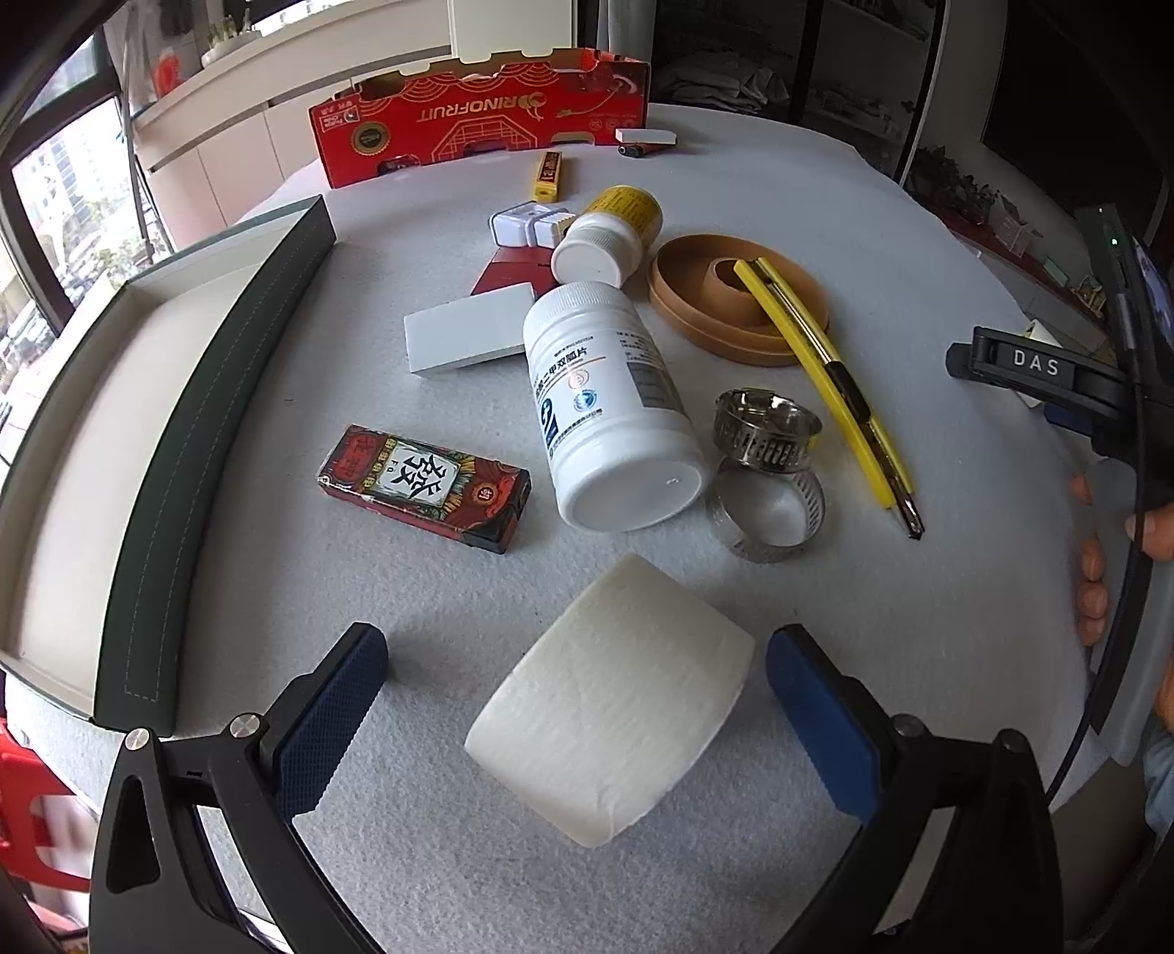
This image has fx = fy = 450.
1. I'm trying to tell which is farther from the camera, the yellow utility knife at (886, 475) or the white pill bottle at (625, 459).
yellow utility knife
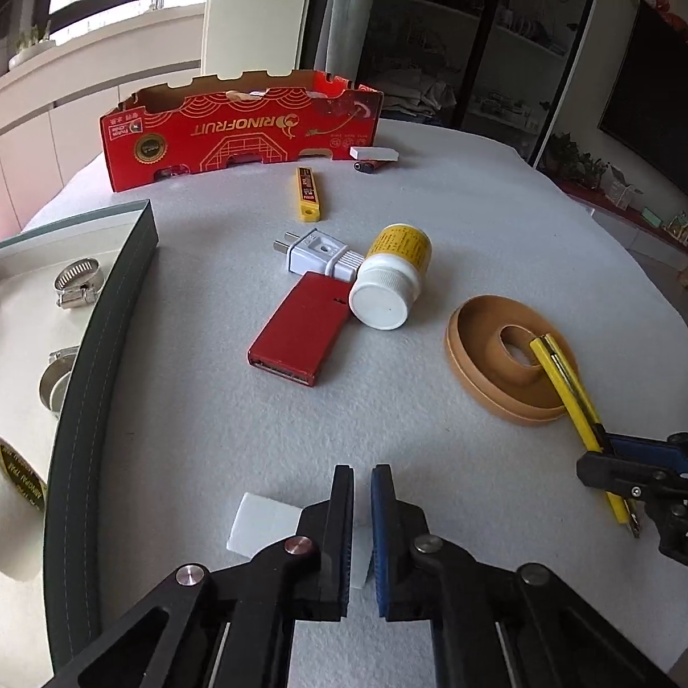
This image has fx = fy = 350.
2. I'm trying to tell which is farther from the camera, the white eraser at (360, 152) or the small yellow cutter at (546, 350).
white eraser
